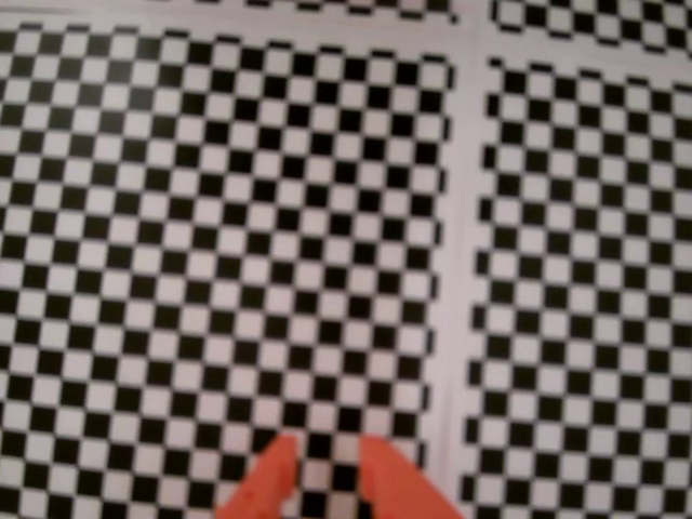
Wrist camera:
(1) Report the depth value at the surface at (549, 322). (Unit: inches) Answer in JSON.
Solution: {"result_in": 3.4}
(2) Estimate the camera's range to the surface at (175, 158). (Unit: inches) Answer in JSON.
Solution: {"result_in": 3.4}
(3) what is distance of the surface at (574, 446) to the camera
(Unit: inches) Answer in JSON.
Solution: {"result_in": 3.4}
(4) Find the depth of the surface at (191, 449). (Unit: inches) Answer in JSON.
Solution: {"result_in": 3.3}
